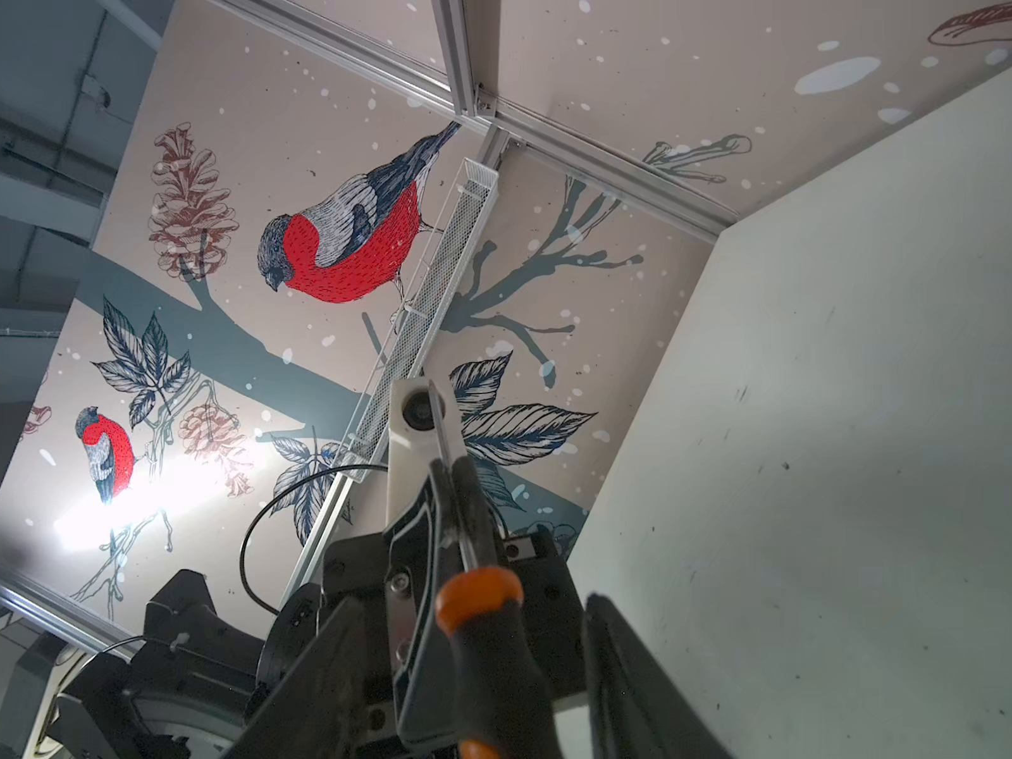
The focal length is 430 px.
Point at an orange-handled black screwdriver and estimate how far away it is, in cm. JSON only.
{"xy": [479, 601], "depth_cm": 9.6}
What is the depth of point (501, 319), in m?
0.692
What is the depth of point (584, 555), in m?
0.577
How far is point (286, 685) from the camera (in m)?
0.069
